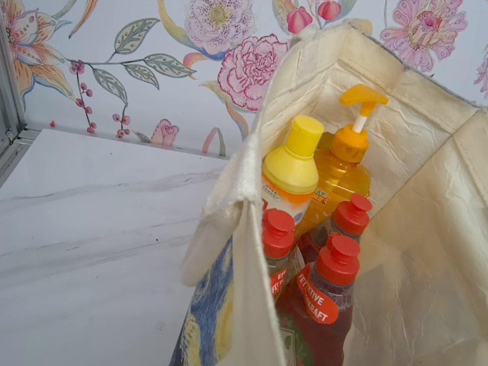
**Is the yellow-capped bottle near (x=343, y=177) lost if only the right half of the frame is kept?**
No

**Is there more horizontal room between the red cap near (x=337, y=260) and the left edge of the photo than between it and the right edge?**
Yes

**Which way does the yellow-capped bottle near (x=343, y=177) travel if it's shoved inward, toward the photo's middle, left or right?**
Left

